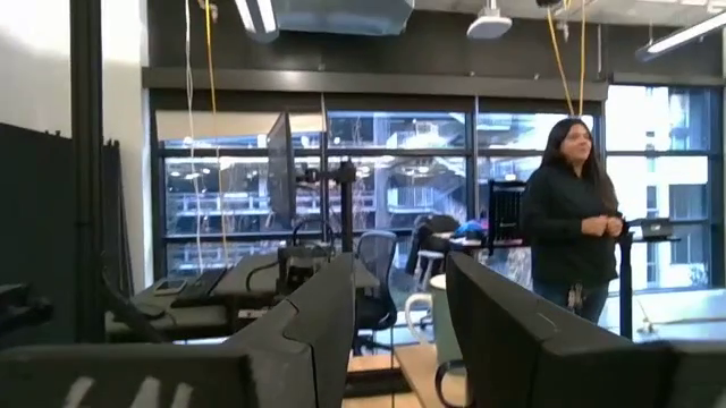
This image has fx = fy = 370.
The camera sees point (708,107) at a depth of 389 centimetres.
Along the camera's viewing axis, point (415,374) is 50 centimetres out.
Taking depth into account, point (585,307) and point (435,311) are 158 centimetres apart.
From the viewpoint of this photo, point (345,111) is 346 centimetres away.
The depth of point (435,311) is 50 centimetres.
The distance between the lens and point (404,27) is 336 centimetres.
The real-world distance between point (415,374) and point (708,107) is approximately 507 centimetres.
